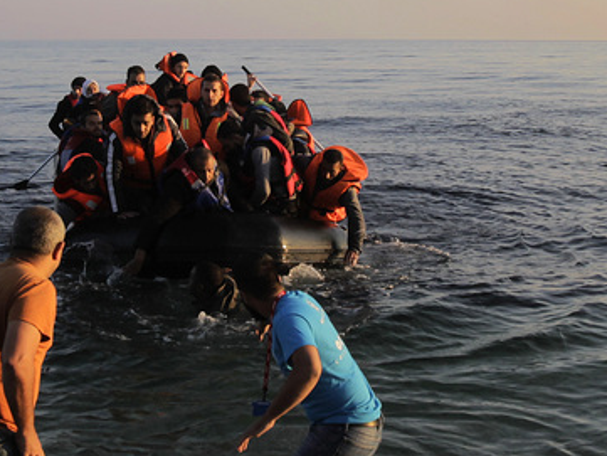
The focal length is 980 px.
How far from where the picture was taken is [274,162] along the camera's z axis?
446 inches

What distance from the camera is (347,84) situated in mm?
56100

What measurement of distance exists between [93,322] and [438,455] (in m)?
4.37

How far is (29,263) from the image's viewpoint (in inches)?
175

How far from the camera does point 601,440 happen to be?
6.98 m

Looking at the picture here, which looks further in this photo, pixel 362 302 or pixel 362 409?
pixel 362 302

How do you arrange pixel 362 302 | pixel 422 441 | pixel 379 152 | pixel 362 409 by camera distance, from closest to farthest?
pixel 362 409
pixel 422 441
pixel 362 302
pixel 379 152

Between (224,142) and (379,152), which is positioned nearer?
(224,142)

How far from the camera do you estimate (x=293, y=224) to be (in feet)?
36.9

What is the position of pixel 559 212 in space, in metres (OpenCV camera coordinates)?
(4.34, -0.24, 16.87)

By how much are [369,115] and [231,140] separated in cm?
2530

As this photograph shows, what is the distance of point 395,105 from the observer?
136ft

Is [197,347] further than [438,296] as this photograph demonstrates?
No

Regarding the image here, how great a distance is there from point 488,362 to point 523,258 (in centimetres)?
468

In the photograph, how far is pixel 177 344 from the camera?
9.13 m

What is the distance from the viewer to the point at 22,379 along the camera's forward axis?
411 centimetres

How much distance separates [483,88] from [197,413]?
1865 inches

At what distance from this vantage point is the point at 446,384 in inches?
321

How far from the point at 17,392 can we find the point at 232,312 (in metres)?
5.97

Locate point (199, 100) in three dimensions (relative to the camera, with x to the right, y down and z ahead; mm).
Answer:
(-1402, -1701, 13178)

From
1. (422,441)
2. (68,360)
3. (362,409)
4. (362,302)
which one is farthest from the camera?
(362,302)

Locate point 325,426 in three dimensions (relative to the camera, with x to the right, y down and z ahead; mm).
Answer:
(126, 1147, 5588)

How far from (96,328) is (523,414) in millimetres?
4308
